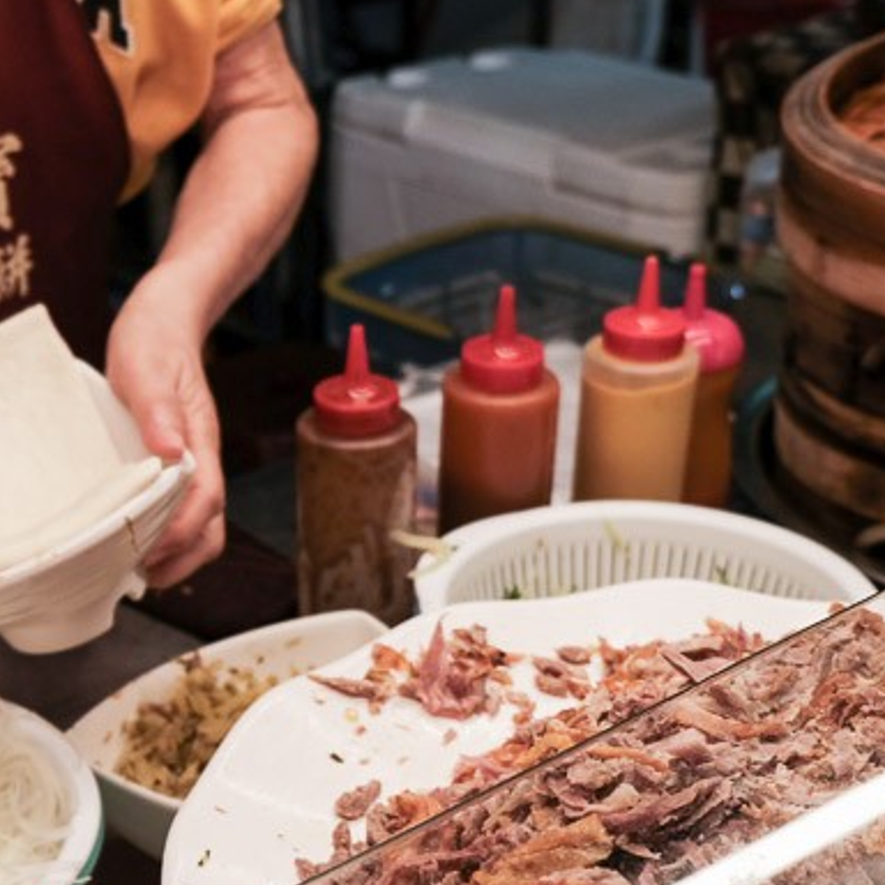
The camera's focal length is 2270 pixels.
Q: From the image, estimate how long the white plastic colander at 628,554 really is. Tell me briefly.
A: It comes to about 20 centimetres.
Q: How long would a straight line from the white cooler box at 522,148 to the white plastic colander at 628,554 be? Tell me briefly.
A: Looks like 97 centimetres.
